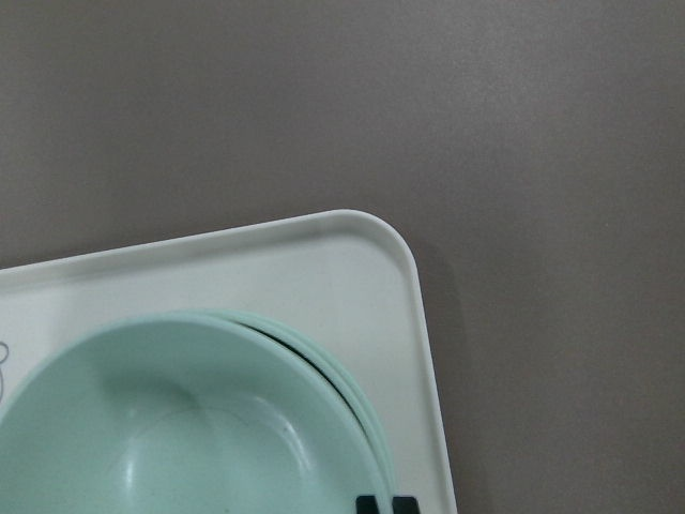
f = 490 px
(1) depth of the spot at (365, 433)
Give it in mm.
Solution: ~221 millimetres
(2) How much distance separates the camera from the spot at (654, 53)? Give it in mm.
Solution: ~230 millimetres
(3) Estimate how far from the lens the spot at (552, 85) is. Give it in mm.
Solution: ~235 millimetres
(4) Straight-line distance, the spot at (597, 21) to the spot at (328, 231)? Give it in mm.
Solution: ~163 millimetres
